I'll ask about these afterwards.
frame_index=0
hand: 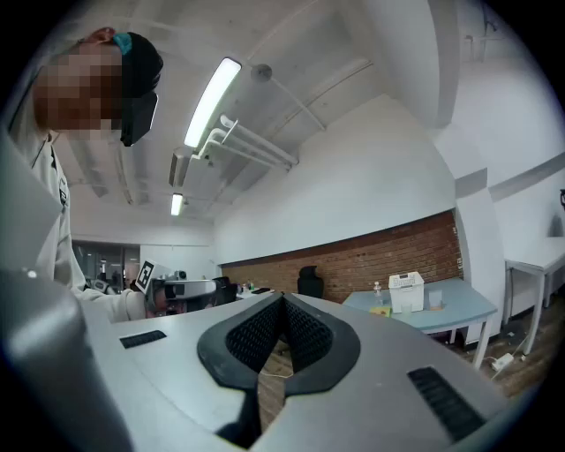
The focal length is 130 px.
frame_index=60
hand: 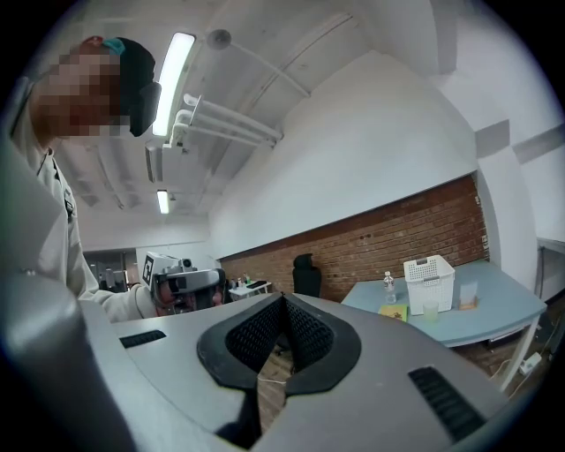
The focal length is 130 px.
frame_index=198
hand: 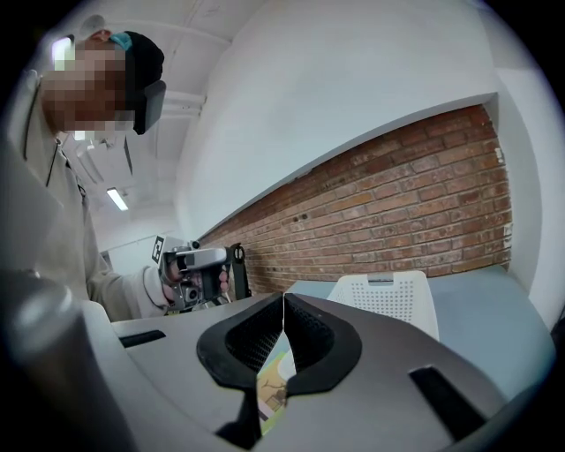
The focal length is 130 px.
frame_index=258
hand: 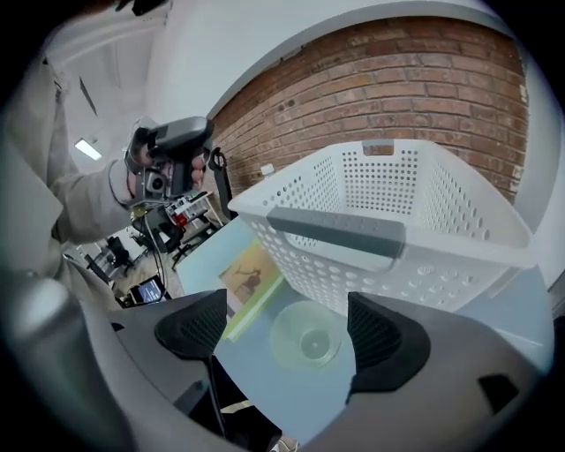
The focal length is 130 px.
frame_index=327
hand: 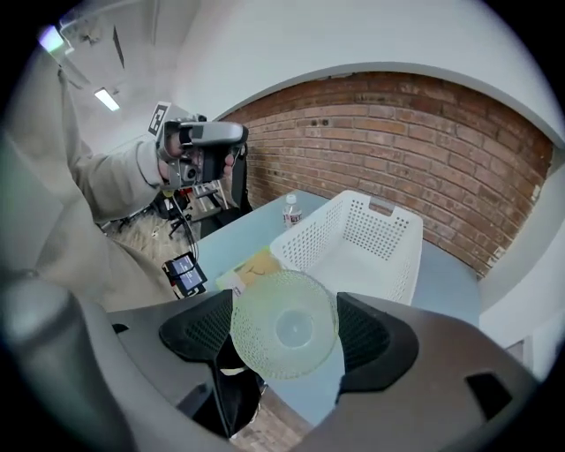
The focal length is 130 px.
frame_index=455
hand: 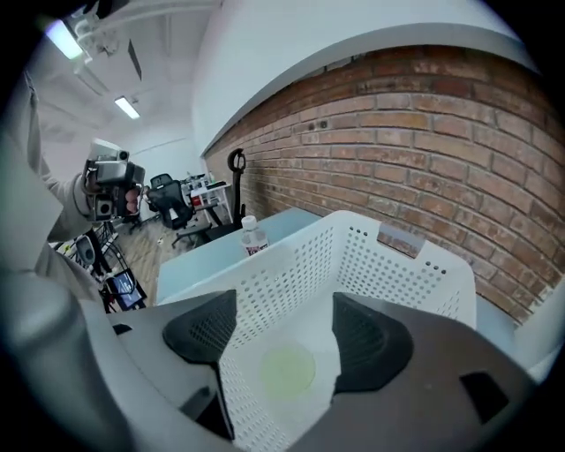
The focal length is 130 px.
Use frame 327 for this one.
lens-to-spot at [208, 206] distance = 2.16 m
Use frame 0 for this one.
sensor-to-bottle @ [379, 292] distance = 0.91 m
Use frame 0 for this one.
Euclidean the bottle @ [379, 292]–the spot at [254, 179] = 2.90 m
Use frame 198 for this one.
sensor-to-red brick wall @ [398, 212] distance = 0.47 m
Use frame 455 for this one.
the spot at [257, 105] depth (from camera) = 0.68 m
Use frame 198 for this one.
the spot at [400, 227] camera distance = 0.47 m
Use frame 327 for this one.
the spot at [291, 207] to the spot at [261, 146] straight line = 0.92 m
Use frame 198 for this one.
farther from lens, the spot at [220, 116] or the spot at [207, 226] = The spot at [207, 226]
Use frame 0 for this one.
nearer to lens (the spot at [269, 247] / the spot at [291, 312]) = The spot at [291, 312]
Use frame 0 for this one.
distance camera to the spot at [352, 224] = 1.44 m
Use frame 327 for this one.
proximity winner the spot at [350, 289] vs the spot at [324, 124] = The spot at [350, 289]
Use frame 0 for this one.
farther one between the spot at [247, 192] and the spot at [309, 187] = The spot at [247, 192]
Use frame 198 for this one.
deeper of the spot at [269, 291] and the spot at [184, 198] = The spot at [184, 198]
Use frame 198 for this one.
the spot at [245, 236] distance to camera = 1.32 m
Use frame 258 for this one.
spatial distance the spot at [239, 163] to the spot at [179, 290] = 1.80 m
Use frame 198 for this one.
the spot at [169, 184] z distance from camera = 2.78 m
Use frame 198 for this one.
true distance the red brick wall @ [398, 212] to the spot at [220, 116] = 1.46 m
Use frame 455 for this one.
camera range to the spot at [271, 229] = 0.65 m
